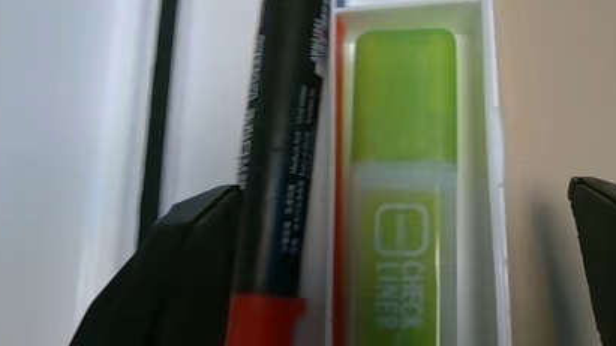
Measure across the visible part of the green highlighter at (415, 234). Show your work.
Real size ≈ 2.5 cm
Edge pixels: (348, 234), (456, 234)
Apparent size = 456 - 348 = 108 px
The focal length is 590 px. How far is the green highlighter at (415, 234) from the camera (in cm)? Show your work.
Distance from the camera = focal length × real size / apparent size = 590 × 2.5 / 108 = 13.7 cm
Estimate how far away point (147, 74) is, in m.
0.15
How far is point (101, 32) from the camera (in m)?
0.15
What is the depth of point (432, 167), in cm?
13.7
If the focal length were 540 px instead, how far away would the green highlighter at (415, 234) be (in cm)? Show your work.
Distance from the camera = focal length × real size / apparent size = 540 × 2.5 / 108 = 12.5 cm
